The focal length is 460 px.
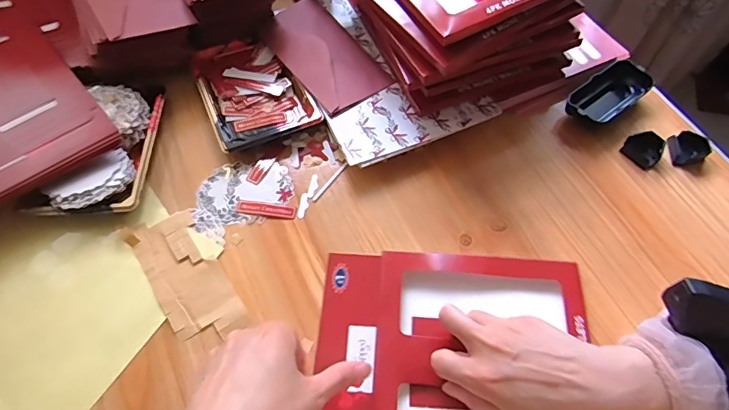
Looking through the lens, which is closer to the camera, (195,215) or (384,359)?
(384,359)

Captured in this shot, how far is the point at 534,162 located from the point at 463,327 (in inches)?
9.02

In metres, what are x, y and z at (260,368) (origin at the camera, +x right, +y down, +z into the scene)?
(-0.064, 0.102, 0.284)

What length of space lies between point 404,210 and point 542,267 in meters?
0.143

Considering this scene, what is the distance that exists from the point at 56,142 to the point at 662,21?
154.1cm

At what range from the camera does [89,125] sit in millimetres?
473

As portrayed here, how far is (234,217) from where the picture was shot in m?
0.462

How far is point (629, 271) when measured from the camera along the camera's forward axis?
0.429 meters

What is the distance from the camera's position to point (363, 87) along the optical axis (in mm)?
515

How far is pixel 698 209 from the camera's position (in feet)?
1.519

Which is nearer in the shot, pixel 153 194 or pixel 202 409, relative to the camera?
pixel 202 409

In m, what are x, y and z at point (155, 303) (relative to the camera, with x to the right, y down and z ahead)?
(-0.187, 0.089, 0.416)

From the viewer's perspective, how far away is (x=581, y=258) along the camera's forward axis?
436mm

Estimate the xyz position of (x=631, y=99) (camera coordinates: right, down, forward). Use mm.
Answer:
(312, -123, 523)

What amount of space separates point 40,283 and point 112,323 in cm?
8.7

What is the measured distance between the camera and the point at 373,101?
1.674 ft

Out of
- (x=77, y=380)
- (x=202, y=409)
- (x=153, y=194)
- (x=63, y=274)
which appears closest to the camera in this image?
(x=202, y=409)

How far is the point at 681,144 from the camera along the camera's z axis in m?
0.495

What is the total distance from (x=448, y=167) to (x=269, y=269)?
0.211 meters

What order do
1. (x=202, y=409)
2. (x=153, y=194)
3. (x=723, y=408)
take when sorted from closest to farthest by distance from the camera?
(x=202, y=409) → (x=723, y=408) → (x=153, y=194)

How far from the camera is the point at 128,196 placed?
458mm

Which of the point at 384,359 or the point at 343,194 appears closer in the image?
the point at 384,359

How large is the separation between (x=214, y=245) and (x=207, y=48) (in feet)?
0.846
